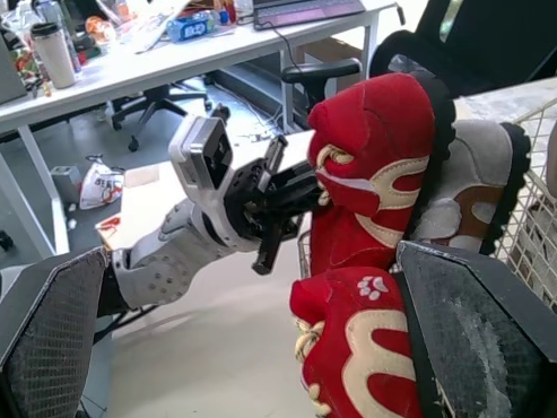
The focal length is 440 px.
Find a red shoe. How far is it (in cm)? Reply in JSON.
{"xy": [353, 346], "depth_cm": 22.7}
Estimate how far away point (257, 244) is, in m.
0.362
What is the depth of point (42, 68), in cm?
129.1
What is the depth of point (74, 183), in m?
2.139
